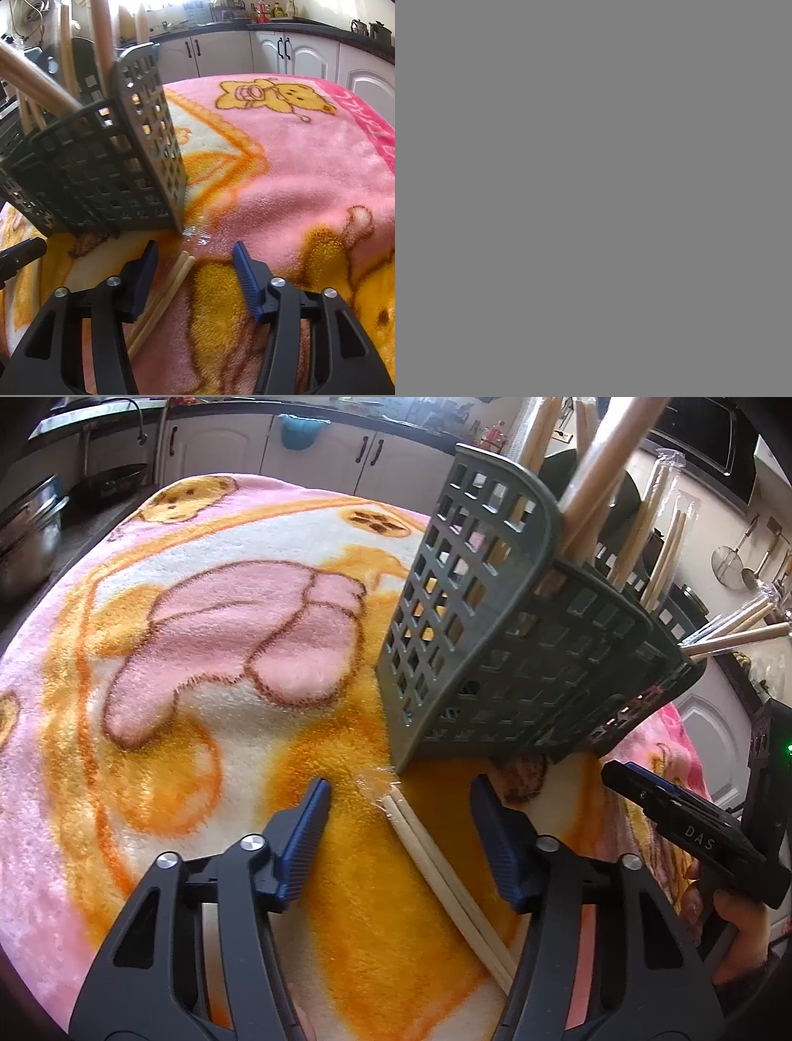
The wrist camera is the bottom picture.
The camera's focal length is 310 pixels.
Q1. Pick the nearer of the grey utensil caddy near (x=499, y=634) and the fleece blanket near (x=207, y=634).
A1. grey utensil caddy

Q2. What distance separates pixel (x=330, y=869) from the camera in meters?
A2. 0.098

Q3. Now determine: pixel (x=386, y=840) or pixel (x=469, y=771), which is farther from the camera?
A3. pixel (x=469, y=771)

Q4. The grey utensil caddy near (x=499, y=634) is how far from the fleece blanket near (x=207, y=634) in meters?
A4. 0.145

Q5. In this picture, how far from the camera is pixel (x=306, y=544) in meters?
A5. 0.232

